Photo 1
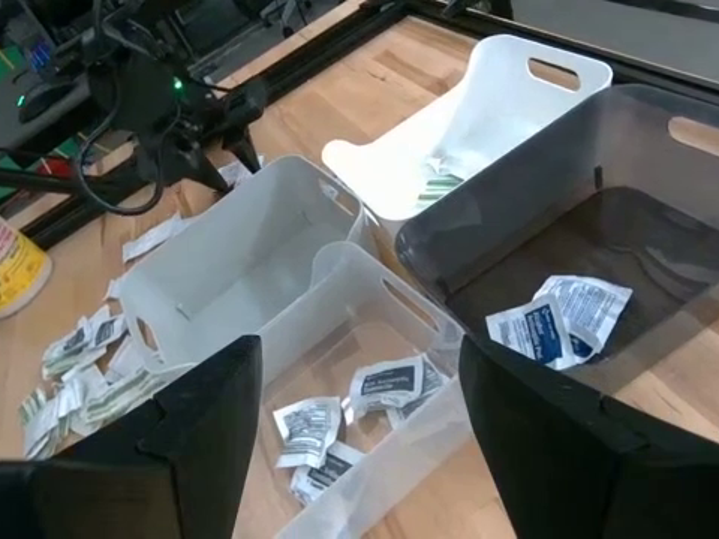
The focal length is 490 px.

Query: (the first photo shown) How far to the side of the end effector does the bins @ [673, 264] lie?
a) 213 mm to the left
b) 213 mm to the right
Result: b
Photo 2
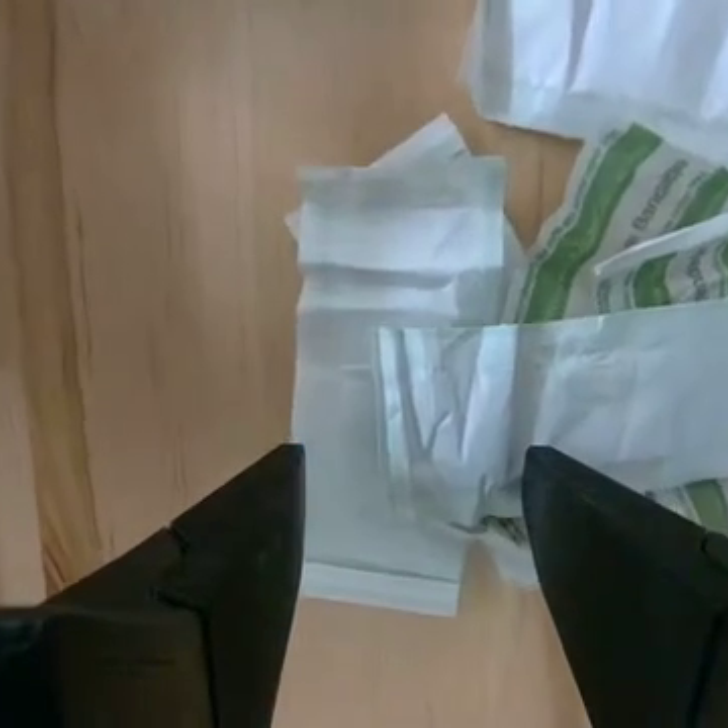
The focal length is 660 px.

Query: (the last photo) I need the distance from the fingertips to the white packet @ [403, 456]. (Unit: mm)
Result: 7 mm
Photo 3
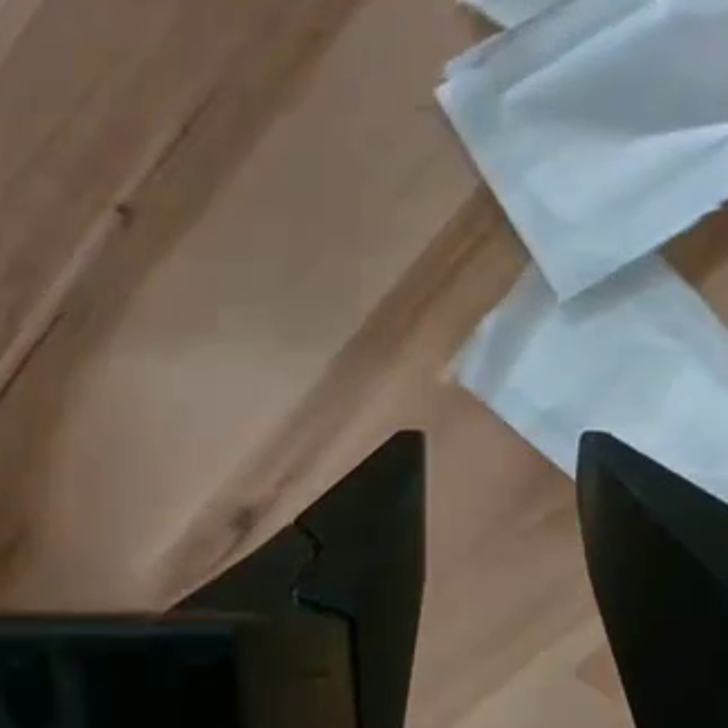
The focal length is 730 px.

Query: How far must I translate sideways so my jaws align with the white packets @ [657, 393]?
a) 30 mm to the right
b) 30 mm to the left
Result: a
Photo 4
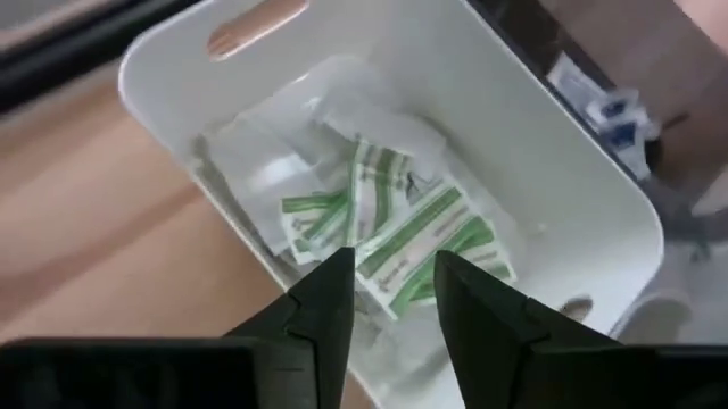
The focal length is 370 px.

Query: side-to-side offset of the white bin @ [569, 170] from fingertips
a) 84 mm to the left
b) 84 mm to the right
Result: b
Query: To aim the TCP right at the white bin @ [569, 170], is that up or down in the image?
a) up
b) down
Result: a
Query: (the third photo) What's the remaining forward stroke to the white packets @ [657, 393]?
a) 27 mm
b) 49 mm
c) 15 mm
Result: a
